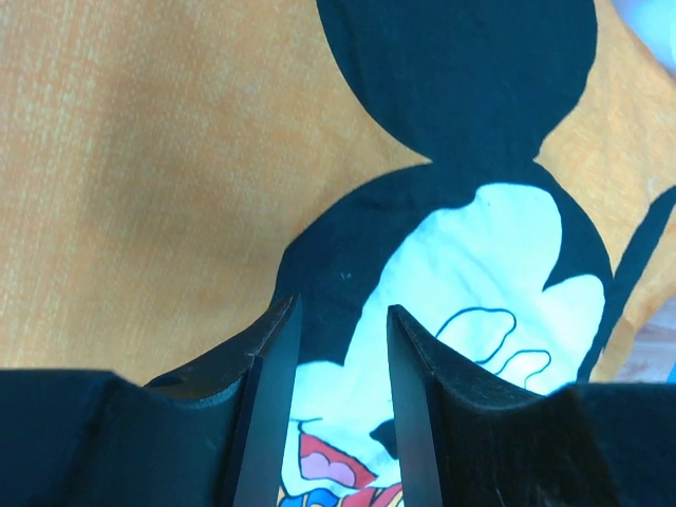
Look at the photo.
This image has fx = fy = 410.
What is the distance between the camera and the spot at (63,128) in cm?

Maybe 10.9 centimetres.

how much farther is the spot at (589,276) compared to the spot at (180,226)
In cm, please.

Approximately 12.7 centimetres.

between the spot at (336,279) and the spot at (192,226) which is further from camera

My answer is the spot at (336,279).

How far do you reckon the spot at (209,298) is from the spot at (336,279) in cm?

approx 5.4 centimetres

